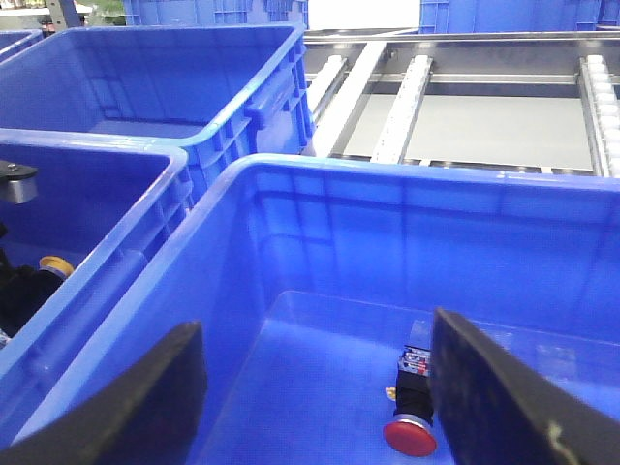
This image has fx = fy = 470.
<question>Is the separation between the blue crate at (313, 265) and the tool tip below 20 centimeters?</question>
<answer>No.</answer>
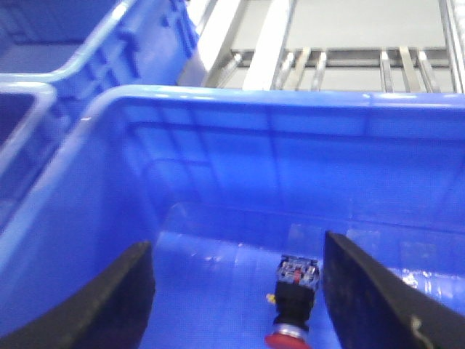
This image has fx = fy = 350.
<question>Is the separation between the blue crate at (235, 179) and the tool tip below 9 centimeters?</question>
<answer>No.</answer>
